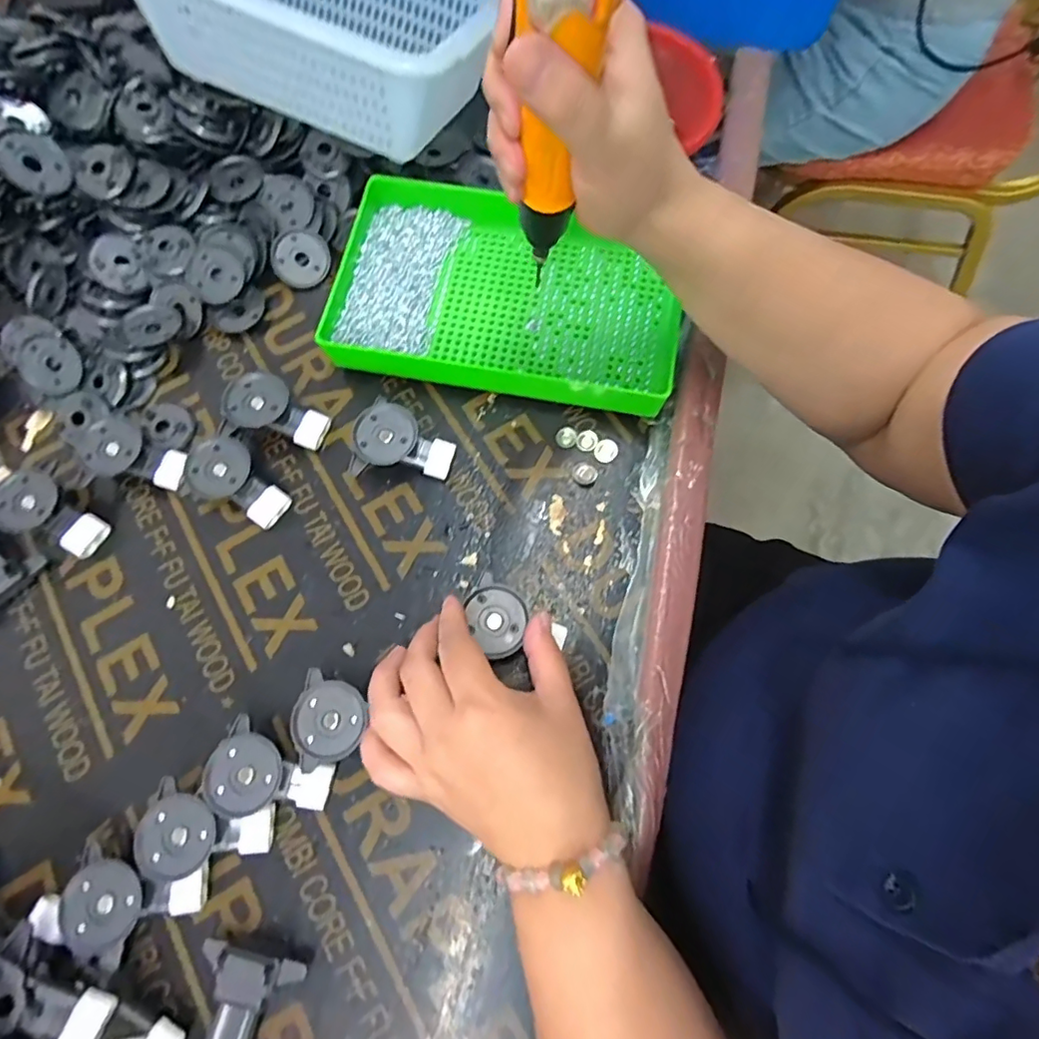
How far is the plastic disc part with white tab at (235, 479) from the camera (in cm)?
38.5
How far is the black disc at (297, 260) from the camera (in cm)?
44.0
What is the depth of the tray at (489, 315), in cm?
41.7
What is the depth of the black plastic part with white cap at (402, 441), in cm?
38.5
